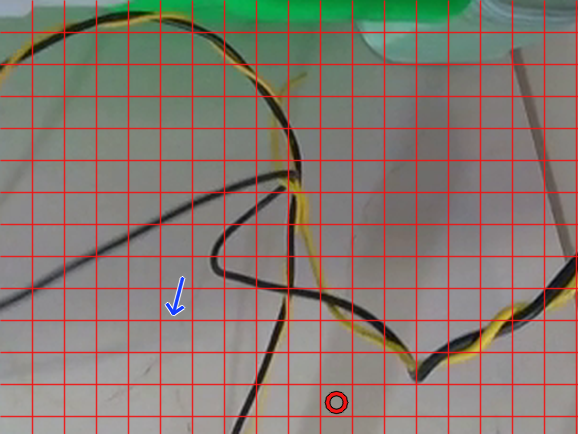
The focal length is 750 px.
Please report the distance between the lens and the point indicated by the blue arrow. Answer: 35.8 cm
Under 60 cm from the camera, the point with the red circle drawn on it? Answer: yes
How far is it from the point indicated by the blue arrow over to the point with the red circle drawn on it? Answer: 11.9 cm
